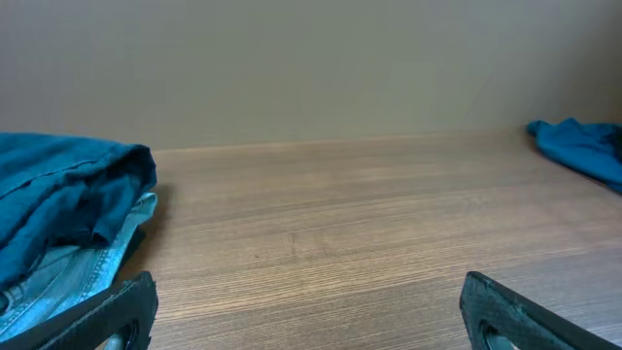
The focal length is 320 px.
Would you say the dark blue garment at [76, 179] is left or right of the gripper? Left
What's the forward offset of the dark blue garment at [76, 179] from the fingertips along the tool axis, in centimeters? ~19.8 cm
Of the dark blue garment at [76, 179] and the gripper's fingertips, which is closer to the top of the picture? The dark blue garment at [76, 179]
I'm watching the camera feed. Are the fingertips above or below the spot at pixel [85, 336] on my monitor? Above
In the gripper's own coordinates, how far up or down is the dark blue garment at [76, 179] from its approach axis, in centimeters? 6.4 cm down
